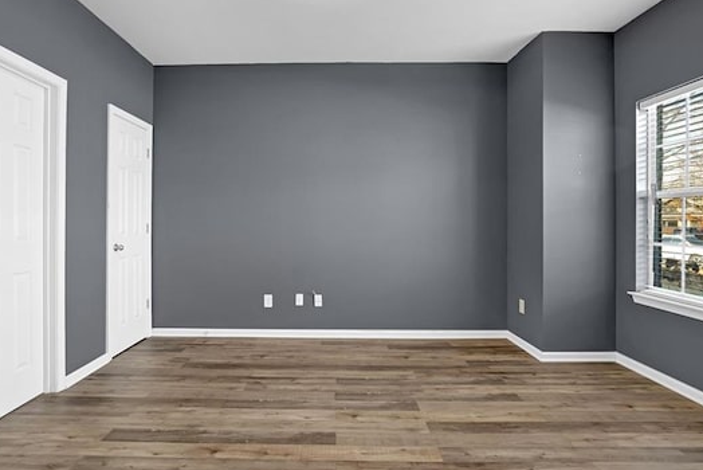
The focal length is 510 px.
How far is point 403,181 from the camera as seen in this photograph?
5.09 m

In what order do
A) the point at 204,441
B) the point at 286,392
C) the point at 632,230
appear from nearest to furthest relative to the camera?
the point at 204,441 < the point at 286,392 < the point at 632,230

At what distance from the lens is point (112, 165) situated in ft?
13.4

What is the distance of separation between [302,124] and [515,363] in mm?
2960

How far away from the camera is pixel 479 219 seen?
5.11m

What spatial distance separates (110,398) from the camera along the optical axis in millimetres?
3265

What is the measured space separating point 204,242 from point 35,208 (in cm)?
199

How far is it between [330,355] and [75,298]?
2.05 metres

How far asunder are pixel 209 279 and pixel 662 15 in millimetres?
4382

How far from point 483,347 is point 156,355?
2.92 metres

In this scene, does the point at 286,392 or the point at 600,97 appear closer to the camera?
the point at 286,392

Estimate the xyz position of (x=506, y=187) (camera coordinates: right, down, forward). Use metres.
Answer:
(1.53, -0.48, 5.10)

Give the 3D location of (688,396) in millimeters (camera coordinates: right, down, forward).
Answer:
(2192, 1050, 3406)

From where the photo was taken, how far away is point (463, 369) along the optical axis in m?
4.00

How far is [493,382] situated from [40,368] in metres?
3.08

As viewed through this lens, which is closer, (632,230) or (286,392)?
(286,392)

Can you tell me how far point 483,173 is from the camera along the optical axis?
5.11 meters

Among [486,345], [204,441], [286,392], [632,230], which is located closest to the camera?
[204,441]

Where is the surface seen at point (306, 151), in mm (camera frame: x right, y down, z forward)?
(-454, -845, 5095)

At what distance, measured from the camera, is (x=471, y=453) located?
257 centimetres

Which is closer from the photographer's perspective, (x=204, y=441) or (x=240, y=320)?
(x=204, y=441)

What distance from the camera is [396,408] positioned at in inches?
124

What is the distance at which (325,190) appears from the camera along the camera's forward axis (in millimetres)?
5092
